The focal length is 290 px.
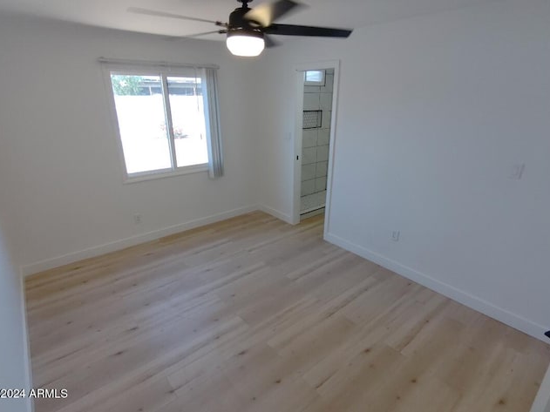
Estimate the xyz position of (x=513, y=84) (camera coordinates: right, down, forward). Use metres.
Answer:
(1.72, -0.88, 2.10)

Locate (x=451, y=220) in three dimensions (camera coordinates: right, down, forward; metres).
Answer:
(1.60, 0.13, 2.63)

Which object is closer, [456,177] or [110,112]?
[456,177]

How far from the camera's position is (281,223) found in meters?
4.46

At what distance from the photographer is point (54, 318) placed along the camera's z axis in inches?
98.8

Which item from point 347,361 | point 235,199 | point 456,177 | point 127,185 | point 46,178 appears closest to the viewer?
point 347,361

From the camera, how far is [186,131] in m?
3.98

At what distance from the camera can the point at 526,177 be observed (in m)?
2.15

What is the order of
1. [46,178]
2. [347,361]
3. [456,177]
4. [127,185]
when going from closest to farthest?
[347,361] < [456,177] < [46,178] < [127,185]

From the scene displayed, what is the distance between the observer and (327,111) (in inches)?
209

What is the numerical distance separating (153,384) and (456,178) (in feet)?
9.25

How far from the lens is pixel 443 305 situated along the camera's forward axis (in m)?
2.67

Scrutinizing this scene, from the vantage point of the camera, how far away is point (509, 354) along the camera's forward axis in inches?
84.9

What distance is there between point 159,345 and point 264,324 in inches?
32.6

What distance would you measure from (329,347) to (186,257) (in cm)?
201

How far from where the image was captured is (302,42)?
11.6 ft

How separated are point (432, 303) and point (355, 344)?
968mm

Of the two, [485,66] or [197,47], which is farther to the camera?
[197,47]

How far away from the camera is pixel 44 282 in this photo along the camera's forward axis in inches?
118

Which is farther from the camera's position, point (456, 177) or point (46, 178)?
point (46, 178)

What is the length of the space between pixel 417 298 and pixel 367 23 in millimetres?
2624

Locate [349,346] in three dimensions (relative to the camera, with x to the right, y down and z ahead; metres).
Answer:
(0.57, 1.07, 2.23)

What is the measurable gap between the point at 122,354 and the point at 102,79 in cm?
275
